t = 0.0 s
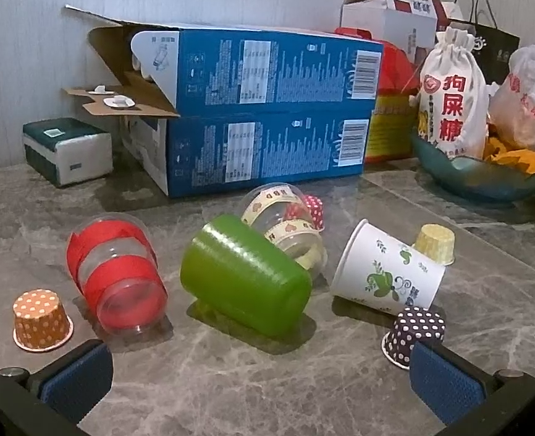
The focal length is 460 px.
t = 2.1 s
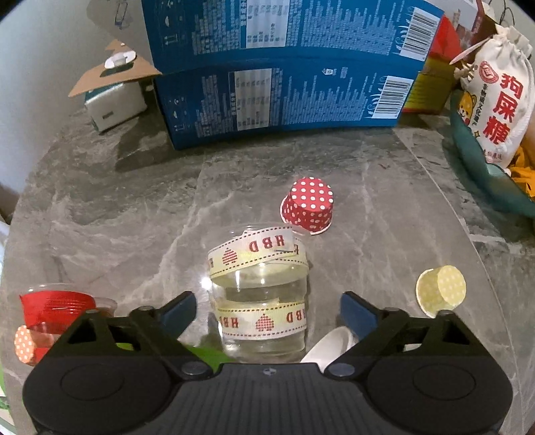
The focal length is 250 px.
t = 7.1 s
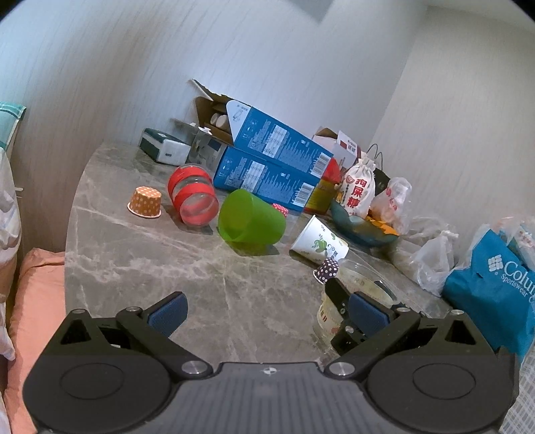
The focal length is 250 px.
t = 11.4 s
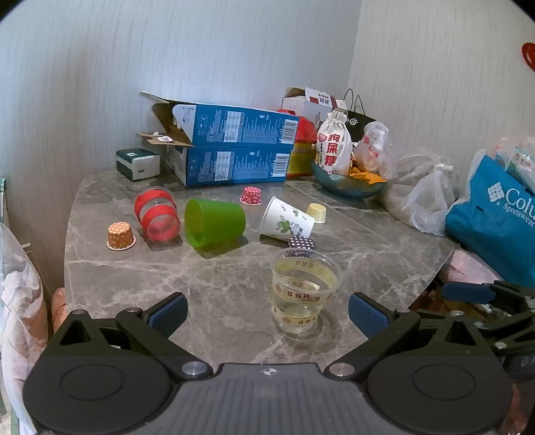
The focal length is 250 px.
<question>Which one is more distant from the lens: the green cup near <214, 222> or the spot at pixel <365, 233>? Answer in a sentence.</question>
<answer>Comparing the green cup near <214, 222> with the spot at pixel <365, 233>, the object at greater depth is the spot at pixel <365, 233>.</answer>
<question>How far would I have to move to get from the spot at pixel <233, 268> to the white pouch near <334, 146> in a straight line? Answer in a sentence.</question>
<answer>The real-world distance between the spot at pixel <233, 268> and the white pouch near <334, 146> is approximately 46 cm.</answer>
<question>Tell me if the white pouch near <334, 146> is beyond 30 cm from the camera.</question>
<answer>Yes</answer>
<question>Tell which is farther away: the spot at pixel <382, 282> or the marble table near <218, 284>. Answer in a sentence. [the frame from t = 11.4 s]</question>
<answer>From the camera's viewpoint, the farther of the spot at pixel <382, 282> and the marble table near <218, 284> is the spot at pixel <382, 282>.</answer>
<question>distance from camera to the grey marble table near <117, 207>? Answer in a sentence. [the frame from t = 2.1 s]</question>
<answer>The z-distance from the camera to the grey marble table near <117, 207> is 23 cm.</answer>
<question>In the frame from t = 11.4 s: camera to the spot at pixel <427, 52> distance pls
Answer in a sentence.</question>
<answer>Relative to the camera, the spot at pixel <427, 52> sits at a depth of 65 cm.</answer>
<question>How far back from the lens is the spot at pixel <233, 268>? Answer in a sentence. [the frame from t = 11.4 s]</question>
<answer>The picture puts the spot at pixel <233, 268> at a depth of 34 cm.</answer>
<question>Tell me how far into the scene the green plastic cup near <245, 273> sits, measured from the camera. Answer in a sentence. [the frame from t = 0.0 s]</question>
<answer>Relative to the camera, the green plastic cup near <245, 273> sits at a depth of 32 cm.</answer>
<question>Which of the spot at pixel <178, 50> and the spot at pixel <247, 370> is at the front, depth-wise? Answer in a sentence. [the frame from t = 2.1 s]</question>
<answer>Depth-wise, of the spot at pixel <178, 50> and the spot at pixel <247, 370>, the nearer is the spot at pixel <247, 370>.</answer>
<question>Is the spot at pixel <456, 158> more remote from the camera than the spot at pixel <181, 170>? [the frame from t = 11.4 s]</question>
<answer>Yes</answer>
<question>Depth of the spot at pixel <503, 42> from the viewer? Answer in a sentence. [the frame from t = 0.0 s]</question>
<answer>The camera is separated from the spot at pixel <503, 42> by 91 cm.</answer>
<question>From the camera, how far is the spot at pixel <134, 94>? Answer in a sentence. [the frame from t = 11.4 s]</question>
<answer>The z-distance from the camera to the spot at pixel <134, 94> is 56 cm.</answer>
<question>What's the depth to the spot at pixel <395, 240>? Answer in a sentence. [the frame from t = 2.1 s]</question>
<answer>The camera sees the spot at pixel <395, 240> at a depth of 22 cm.</answer>
